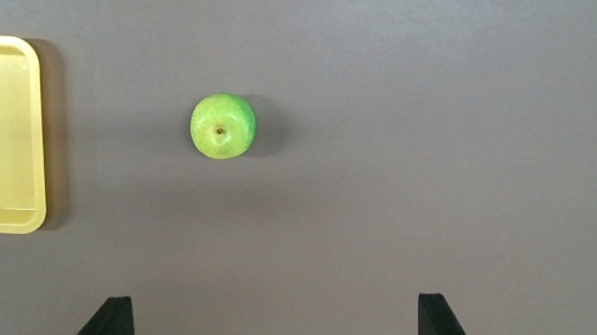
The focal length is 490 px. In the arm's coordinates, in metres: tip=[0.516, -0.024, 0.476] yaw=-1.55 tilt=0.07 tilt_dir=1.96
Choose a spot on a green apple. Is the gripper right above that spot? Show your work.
Green apple: at (223, 119)
Where the gripper would land: (320, 121)
Gap right in the image ≈ -0.114 m
Gap up in the image ≈ 0.012 m
Image right, in the arm's axes = (cos(yaw), sin(yaw)) = (cos(-1.55), sin(-1.55)) = (0.021, -1.000)
Image up, in the arm's axes = (-sin(yaw), cos(yaw)) = (1.000, 0.021)
Move = gap right · image right + gap up · image up = -0.114 · (0.021, -1.000) + 0.012 · (1.000, 0.021) = (0.010, 0.114) m
Target = tip + move = (0.516, -0.024) + (0.010, 0.114) = (0.526, 0.090) m
Length of the move = √(0.010² + 0.114²) = 0.114 m
Lined up (within 0.02 m)? 0.114 ≥ 0.02, so no
